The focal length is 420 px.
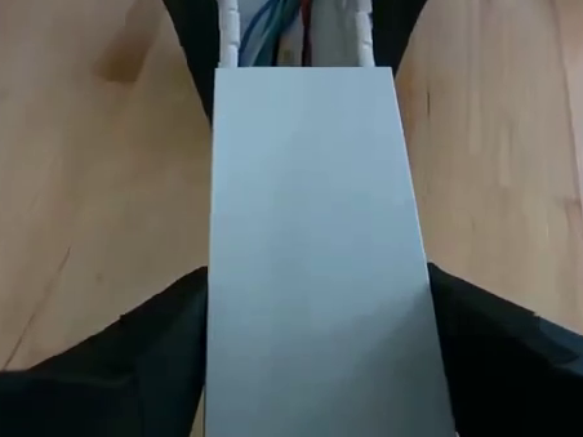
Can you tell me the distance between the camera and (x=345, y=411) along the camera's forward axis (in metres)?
0.085

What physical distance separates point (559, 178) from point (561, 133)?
22mm

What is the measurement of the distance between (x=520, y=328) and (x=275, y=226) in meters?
0.054

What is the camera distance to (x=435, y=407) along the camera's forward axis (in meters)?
0.085

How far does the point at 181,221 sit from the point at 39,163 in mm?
62

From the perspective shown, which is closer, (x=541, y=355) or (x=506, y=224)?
(x=541, y=355)

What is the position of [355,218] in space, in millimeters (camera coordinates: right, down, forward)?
(15, 0, 101)

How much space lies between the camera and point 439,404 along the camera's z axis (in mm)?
86

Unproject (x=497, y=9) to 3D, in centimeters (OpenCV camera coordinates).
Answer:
(9.9, -10.0, 19.9)

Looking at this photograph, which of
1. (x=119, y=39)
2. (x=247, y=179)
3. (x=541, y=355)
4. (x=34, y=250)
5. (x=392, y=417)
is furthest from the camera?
(x=119, y=39)

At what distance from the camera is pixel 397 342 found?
0.296 ft

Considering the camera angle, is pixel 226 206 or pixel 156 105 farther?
pixel 156 105

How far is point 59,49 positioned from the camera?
18.0 cm

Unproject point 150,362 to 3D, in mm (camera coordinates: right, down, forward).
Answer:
(-22, 23, 66)

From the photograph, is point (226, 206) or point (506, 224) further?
point (506, 224)

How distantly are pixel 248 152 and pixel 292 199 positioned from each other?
17mm

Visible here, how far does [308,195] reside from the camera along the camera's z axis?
0.340 ft

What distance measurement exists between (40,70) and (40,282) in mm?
93

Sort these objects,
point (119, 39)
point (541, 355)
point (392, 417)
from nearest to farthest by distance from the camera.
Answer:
point (541, 355) → point (392, 417) → point (119, 39)

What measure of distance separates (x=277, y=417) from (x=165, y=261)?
0.267ft

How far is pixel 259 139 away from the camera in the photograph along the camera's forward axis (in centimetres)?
11.0

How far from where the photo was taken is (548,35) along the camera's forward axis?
0.638 feet

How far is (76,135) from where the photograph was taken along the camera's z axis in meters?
0.165
